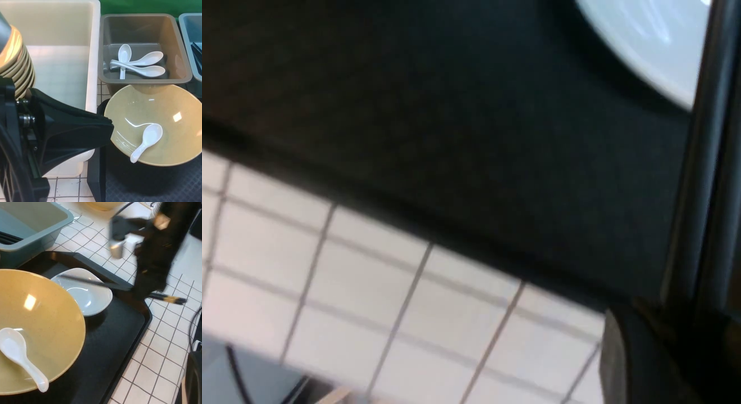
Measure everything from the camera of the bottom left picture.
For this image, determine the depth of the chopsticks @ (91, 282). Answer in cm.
57.0 cm
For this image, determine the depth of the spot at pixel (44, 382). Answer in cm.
33.3 cm
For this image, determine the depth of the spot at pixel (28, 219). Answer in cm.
69.5 cm
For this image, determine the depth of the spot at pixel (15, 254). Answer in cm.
53.2 cm
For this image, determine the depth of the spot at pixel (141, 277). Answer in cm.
43.1 cm
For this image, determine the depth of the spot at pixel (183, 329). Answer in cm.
60.7 cm
